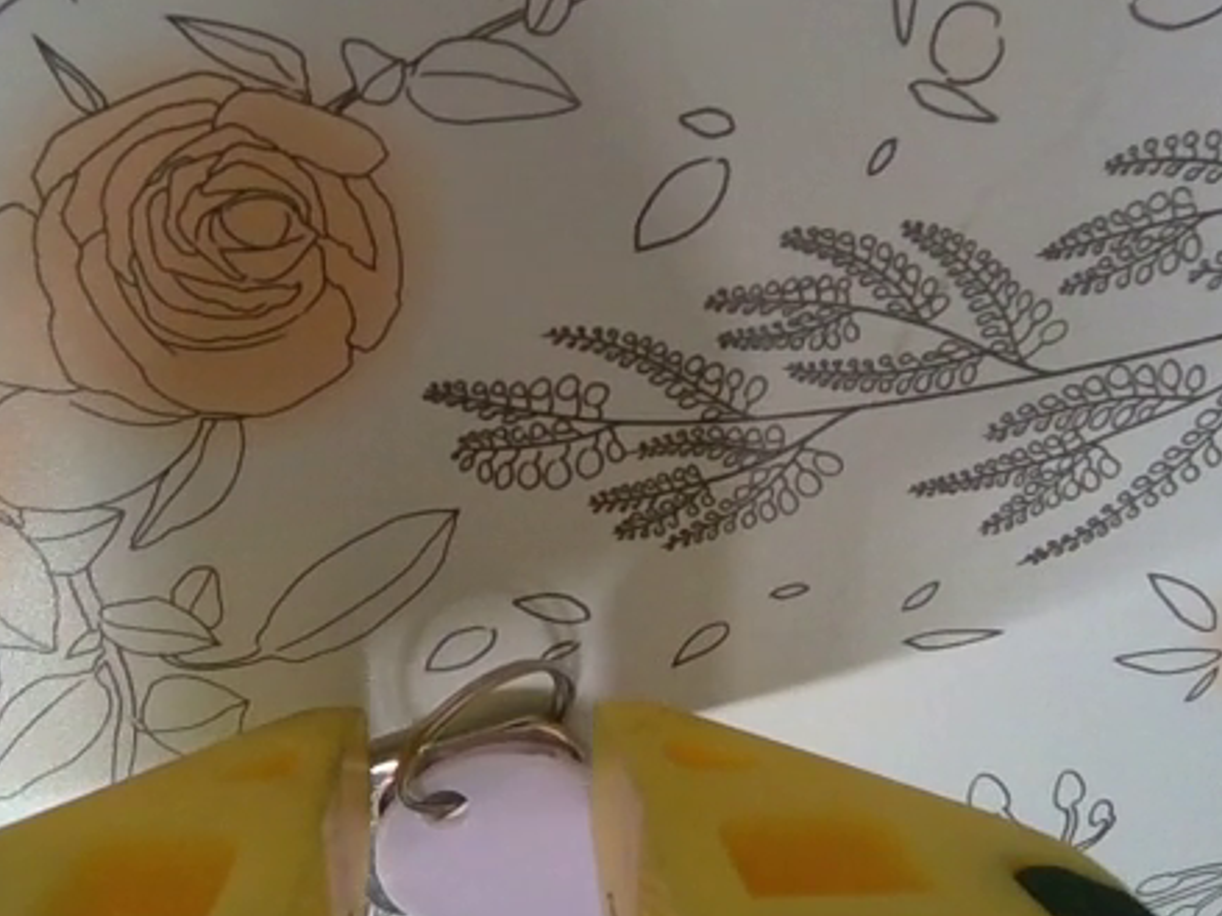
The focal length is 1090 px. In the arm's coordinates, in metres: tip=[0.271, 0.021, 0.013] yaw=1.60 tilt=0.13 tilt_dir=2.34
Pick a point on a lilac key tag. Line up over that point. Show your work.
Lilac key tag: at (488, 856)
Going straight down, the gripper lands at: (477, 729)
Error right in the picture ≈ 0.002 m
Error up in the picture ≈ -0.016 m
Picture right, in the arm's axes = (cos(yaw), sin(yaw)) = (cos(1.60), sin(1.60)) = (-0.029, 1.000)
Picture up, in the arm's axes = (-sin(yaw), cos(yaw)) = (-1.000, -0.029)
Move = error right * picture right + error up * picture up = 0.002 * (-0.029, 1.000) + (-0.016) * (-1.000, -0.029) = (0.016, 0.002) m
Goal = tip + move = (0.271, 0.021) + (0.016, 0.002) = (0.287, 0.023) m
Length of the move = sqrt(0.016^2 + 0.002^2) = 0.016 m
Lined up before the move (within 0.02 m)? 0.016 < 0.02, so yes
